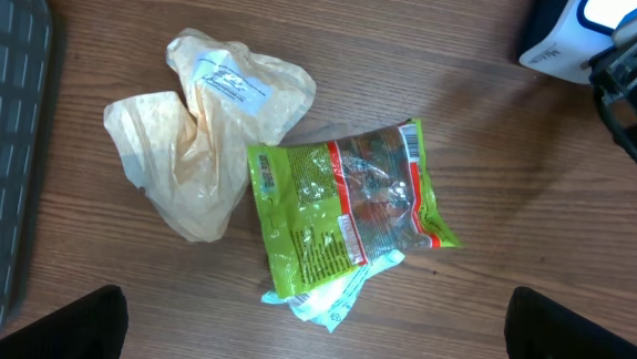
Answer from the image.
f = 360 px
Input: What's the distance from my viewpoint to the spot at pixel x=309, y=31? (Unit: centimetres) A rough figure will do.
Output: I'd estimate 36 cm.
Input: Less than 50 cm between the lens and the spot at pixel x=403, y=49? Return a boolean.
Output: True
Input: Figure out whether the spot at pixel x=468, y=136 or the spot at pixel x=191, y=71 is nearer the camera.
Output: The nearer one is the spot at pixel x=191, y=71.
